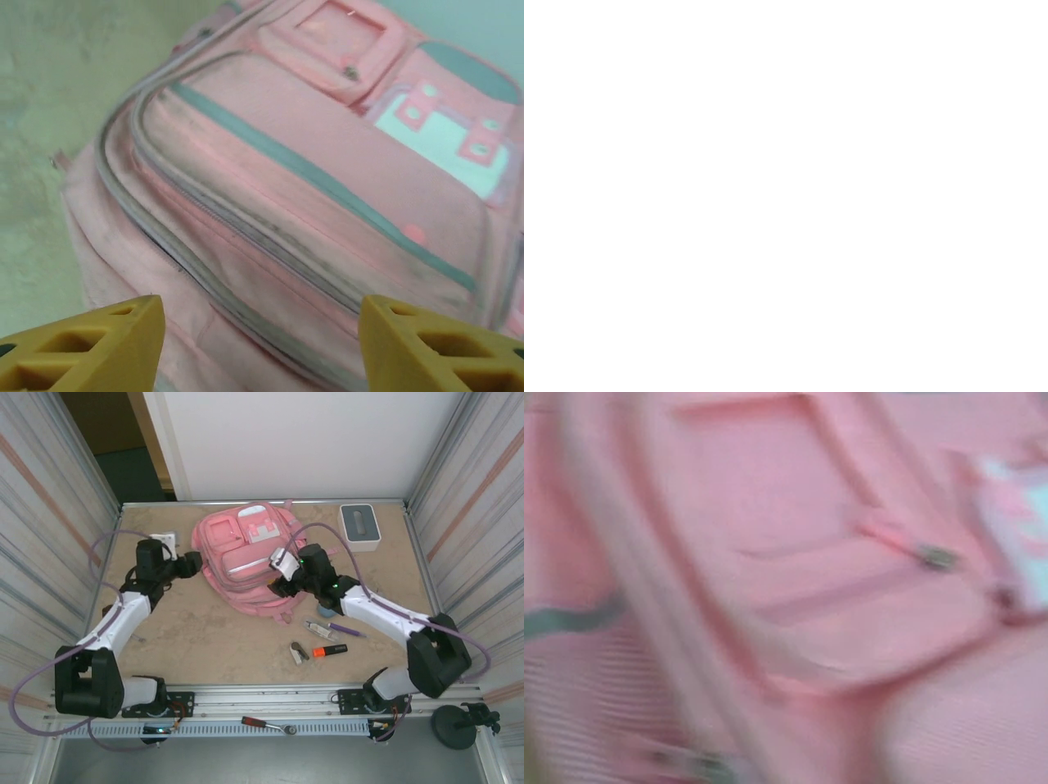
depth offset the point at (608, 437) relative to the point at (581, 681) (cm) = 3.7
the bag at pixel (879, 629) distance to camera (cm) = 25.1
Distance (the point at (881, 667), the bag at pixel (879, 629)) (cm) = 1.8
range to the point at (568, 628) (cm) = 23.6
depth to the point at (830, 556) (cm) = 27.0
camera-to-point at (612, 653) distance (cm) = 23.5
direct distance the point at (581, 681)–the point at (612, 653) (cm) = 1.5
